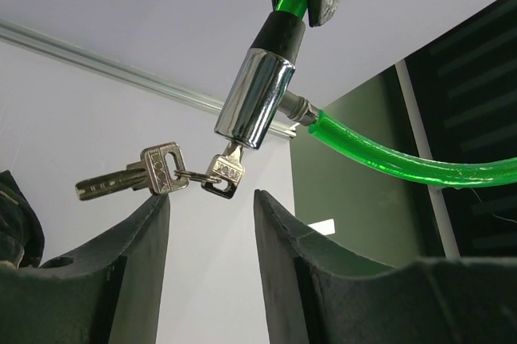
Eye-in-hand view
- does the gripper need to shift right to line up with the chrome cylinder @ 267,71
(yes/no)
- yes
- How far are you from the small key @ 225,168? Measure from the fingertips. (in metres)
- about 0.020 m
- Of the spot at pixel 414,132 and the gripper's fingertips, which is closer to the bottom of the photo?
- the gripper's fingertips
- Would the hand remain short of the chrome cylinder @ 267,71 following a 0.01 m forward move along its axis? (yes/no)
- yes
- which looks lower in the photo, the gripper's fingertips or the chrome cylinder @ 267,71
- the gripper's fingertips
